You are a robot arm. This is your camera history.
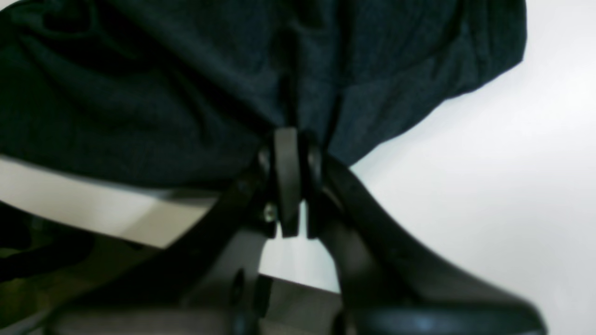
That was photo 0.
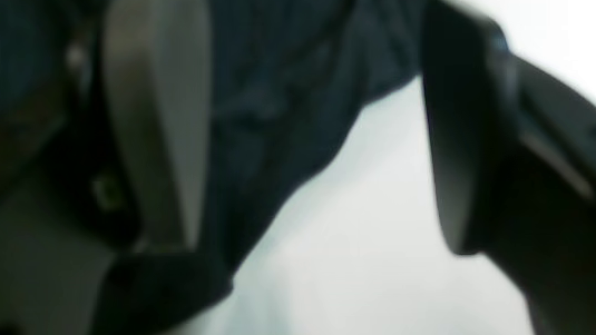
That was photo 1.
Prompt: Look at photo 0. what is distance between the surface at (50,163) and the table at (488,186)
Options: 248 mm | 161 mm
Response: 248 mm

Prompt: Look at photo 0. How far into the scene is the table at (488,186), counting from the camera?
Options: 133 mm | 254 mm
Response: 133 mm

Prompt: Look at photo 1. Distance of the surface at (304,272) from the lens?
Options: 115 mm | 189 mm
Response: 189 mm

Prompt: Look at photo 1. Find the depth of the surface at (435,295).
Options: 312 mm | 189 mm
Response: 189 mm

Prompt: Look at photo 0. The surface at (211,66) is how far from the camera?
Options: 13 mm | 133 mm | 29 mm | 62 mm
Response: 133 mm

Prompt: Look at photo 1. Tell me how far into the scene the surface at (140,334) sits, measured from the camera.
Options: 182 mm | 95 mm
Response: 182 mm

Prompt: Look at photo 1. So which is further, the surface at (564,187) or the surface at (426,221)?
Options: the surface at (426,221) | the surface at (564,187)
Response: the surface at (426,221)

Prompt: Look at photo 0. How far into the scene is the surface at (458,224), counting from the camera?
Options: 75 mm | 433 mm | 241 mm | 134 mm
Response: 134 mm

